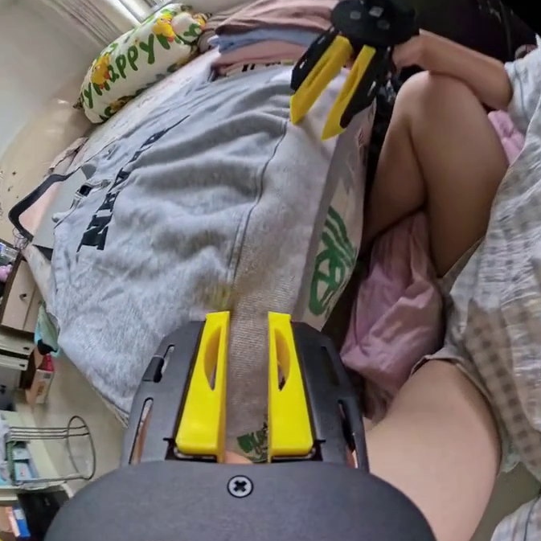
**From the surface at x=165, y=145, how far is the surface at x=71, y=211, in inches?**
15.1in.

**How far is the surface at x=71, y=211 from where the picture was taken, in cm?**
46.3cm.

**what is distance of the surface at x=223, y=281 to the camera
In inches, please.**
7.3in.

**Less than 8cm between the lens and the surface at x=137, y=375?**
No.

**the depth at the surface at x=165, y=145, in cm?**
33.6cm.

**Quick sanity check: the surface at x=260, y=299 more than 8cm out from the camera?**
Yes.

